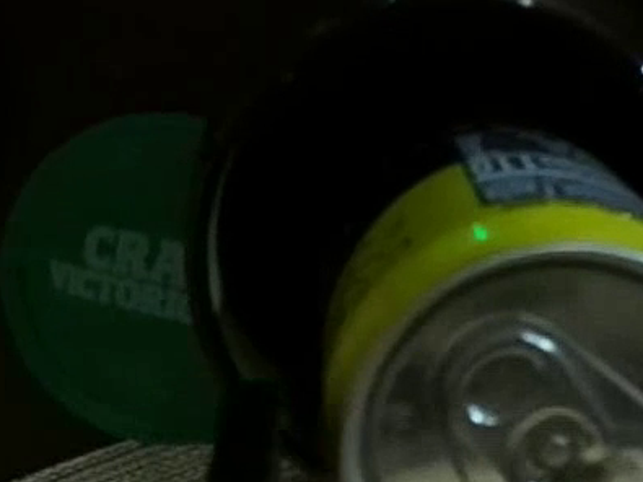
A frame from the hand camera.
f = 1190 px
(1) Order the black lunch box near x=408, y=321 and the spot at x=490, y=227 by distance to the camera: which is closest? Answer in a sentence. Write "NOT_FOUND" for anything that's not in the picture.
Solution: NOT_FOUND
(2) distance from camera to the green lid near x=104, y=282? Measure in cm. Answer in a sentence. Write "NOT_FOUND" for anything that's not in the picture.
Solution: The depth of the green lid near x=104, y=282 is 31.9 cm.
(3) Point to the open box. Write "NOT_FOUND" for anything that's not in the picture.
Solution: NOT_FOUND
